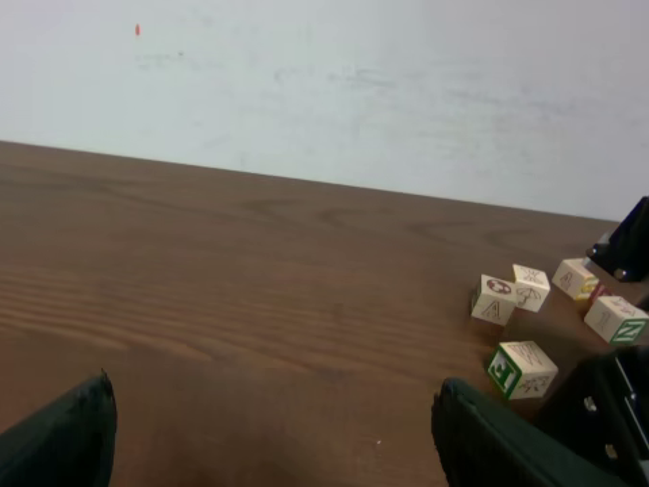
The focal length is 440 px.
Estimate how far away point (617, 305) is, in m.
0.387
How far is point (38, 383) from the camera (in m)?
0.285
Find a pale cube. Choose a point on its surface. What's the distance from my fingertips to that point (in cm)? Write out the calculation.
Where the fingertips would meet: pixel (271, 400), depth ≈ 9.5 cm
Pale cube: pixel (523, 371), depth ≈ 30.3 cm
Forward = object depth - fingertip depth = 30.3 - 9.5 = 20.8 cm
Right of the fingertips ≈ 17.3 cm
Down from the fingertips ≈ 5.4 cm
Distance = √(forward² + right² + down²) = √(20.8² + 17.3² + 5.4²) = 27.6 cm
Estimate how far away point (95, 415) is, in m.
0.088
